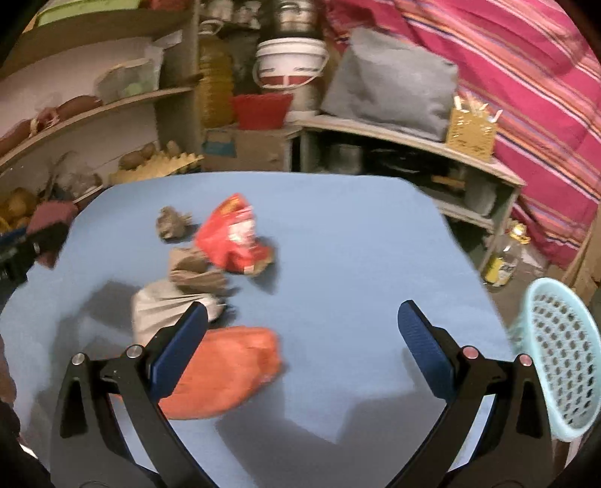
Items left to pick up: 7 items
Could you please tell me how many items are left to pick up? There are 7 items left to pick up.
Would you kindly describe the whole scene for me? A table with a blue surface holds several crumpled items in red, orange, brown and pale colours, with black gripper fingers in the foreground. Behind it are wooden shelves and cabinets crowded with household things, and a pink striped cloth hangs at the upper right.
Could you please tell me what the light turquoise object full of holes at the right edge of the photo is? It is a plastic basket.
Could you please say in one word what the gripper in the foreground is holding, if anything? Nothing
